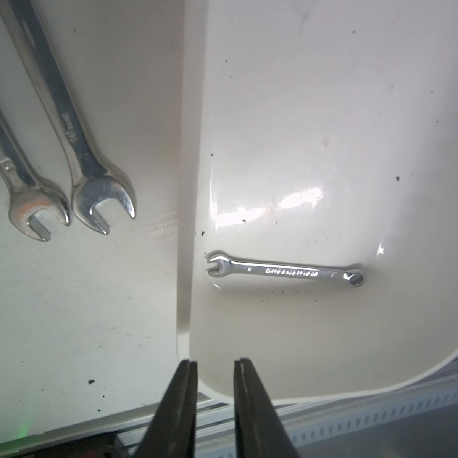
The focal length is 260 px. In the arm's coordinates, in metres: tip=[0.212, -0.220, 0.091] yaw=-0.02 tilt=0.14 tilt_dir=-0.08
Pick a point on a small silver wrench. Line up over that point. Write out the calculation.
Small silver wrench: at (349, 275)
Where the gripper would land: (200, 248)
Offset right in the image ≈ 0.107 m
Offset up in the image ≈ -0.028 m
Image right, in the arm's axes = (cos(yaw), sin(yaw)) = (cos(-0.02), sin(-0.02)) = (1.000, -0.020)
Image up, in the arm's axes = (-sin(yaw), cos(yaw)) = (0.020, 1.000)
Move = offset right · image right + offset up · image up = 0.107 · (1.000, -0.020) + (-0.028) · (0.020, 1.000) = (0.106, -0.030) m
Goal = tip + move = (0.212, -0.220) + (0.106, -0.030) = (0.318, -0.250) m
Length of the move = √(0.106² + (-0.030)²) = 0.110 m
Lined up before the move (within 0.02 m)? 0.110 ≥ 0.02, so no
